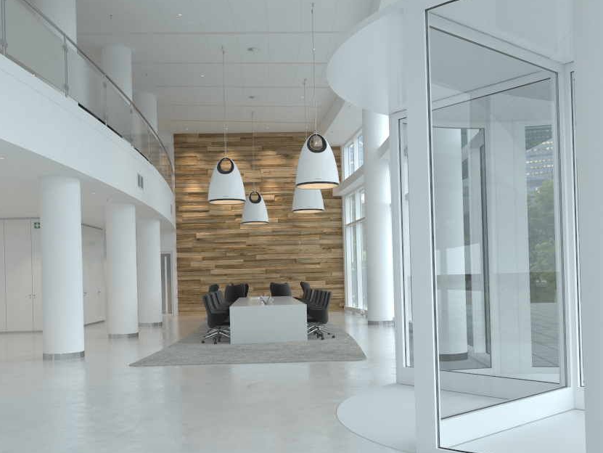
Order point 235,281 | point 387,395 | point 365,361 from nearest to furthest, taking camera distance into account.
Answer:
1. point 387,395
2. point 365,361
3. point 235,281

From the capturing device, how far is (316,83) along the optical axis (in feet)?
60.4

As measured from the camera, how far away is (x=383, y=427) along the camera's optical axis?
16.9ft

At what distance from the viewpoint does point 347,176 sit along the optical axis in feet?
78.4

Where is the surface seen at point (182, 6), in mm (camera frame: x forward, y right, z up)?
(13161, -2346, 4339)

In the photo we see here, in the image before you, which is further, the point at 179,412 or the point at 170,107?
the point at 170,107

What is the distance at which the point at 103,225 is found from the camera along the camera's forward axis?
20557 mm

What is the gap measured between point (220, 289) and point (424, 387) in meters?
19.8

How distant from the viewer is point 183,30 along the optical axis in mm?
14420

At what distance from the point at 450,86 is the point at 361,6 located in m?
9.66

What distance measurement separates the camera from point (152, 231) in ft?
61.3

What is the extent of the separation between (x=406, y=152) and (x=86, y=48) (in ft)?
34.7

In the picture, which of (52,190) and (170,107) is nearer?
(52,190)

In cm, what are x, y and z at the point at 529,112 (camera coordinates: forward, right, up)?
(400, 141, 70)

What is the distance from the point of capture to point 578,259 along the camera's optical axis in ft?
12.5

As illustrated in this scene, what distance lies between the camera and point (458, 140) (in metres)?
4.25

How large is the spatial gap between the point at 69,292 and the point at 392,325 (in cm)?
817

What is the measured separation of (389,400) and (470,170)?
3.00 meters

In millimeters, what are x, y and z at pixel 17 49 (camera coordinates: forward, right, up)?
(8928, -3800, 2351)

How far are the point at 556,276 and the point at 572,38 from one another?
1441mm

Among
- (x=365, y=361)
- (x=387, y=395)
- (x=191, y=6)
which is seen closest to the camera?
(x=387, y=395)

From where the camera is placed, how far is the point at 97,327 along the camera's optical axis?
60.8 ft

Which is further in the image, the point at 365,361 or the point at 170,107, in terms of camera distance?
the point at 170,107
